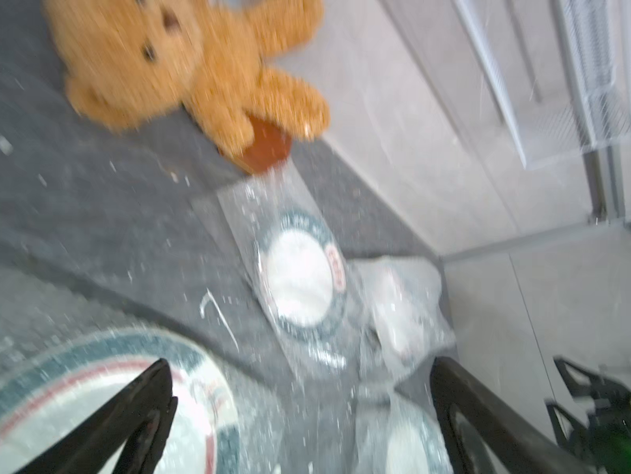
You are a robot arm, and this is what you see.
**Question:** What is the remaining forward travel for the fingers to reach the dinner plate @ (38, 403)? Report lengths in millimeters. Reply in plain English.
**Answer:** Looking down the gripper's axis, the fingertips are behind the dinner plate @ (38, 403) by 49 millimeters.

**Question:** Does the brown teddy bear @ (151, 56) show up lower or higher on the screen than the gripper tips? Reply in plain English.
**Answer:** The brown teddy bear @ (151, 56) is higher in the image.

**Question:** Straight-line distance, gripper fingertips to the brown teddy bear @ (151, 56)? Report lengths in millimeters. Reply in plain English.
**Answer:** The straight-line distance between the gripper tips and the brown teddy bear @ (151, 56) is 278 millimeters.

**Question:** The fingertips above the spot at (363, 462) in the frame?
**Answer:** Yes.

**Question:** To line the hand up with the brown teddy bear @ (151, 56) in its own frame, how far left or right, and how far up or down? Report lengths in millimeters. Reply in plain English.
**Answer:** The alignment correction needed for the brown teddy bear @ (151, 56) in the gripper frame is 136 millimeters to the left and 112 millimeters up.

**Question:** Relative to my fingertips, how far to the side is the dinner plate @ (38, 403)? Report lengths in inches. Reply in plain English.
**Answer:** The arm's lateral step to align the jaws with the dinner plate @ (38, 403) is 7.1 inches to the left.

